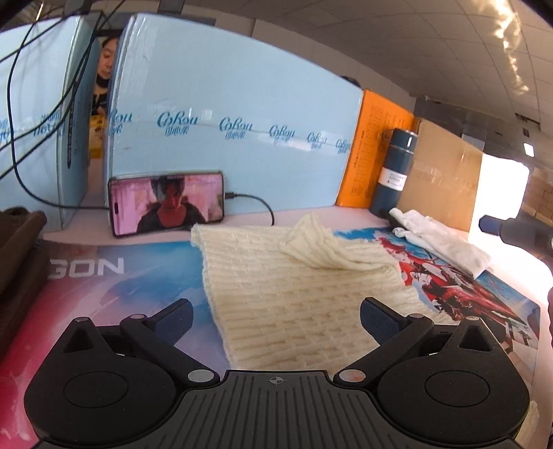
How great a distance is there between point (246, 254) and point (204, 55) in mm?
254

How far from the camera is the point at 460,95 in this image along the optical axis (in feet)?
11.406

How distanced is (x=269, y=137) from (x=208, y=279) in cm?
25.6

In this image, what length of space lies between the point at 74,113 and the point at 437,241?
0.657 m

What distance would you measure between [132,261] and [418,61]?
4.667 m

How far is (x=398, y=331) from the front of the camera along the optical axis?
3.73 inches

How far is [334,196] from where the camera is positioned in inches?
22.37

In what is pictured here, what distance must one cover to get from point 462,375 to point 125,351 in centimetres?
11.1

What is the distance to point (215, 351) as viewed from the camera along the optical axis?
16.8cm

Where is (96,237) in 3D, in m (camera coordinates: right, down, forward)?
(-0.221, 0.000, 0.259)

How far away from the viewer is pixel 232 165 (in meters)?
0.361

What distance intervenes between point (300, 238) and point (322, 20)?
3.998 m

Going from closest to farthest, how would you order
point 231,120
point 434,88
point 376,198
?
point 231,120 < point 376,198 < point 434,88

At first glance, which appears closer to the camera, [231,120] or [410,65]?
[231,120]

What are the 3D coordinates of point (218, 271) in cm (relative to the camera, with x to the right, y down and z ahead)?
(-5.3, 3.1, 22.8)

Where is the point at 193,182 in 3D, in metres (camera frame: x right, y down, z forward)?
(-0.111, -0.072, 0.324)

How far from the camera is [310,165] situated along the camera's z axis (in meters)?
0.469

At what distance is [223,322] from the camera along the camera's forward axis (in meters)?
0.185

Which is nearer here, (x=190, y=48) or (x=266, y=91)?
(x=190, y=48)

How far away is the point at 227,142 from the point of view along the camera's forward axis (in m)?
0.339

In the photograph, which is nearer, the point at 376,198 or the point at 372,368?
the point at 372,368

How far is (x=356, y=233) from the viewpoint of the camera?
44.8cm

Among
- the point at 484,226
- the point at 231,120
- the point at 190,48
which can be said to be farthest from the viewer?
the point at 231,120
